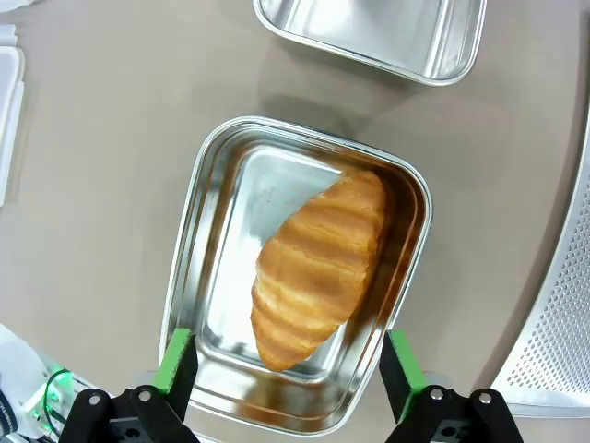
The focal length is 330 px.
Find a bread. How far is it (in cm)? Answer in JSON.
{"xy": [316, 265], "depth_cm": 18.4}
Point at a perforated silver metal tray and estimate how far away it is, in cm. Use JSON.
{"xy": [544, 377], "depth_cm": 23.9}
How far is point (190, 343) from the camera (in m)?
0.12
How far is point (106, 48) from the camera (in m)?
0.21
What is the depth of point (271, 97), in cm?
20.8
